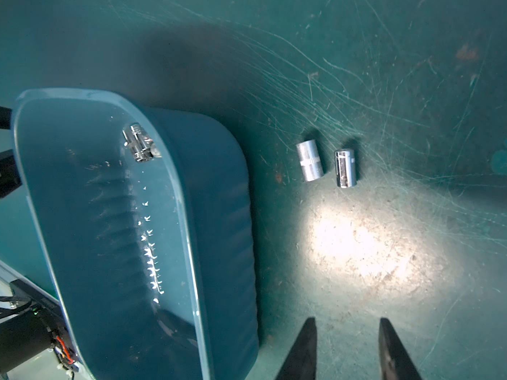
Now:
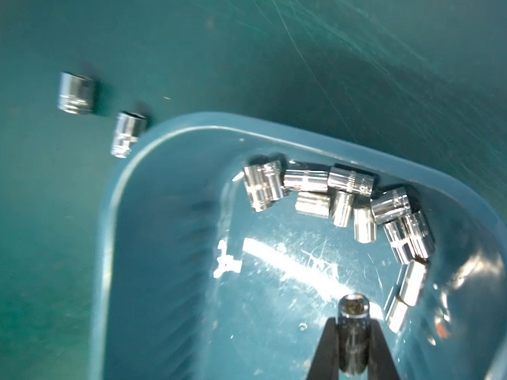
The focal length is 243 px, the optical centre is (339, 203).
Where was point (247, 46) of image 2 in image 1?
[112, 49]
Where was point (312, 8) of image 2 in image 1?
[133, 7]
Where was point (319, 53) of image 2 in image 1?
[145, 38]
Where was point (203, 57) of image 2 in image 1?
[97, 66]
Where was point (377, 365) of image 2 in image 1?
on the gripper
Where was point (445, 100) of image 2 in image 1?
[223, 42]
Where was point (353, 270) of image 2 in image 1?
hidden
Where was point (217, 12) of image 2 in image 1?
[94, 32]
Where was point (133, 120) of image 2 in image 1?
hidden
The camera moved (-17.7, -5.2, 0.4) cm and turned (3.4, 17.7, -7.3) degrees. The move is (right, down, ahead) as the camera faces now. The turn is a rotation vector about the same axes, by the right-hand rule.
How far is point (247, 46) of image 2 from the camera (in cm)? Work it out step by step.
In image 1: (112, 49)
Lens distortion: small, but non-square pixels can throw off triangulation
Depth ≈ 14.2 cm
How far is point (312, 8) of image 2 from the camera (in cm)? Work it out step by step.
In image 1: (133, 7)
Lens distortion: small, but non-square pixels can throw off triangulation
Depth ≈ 13.7 cm
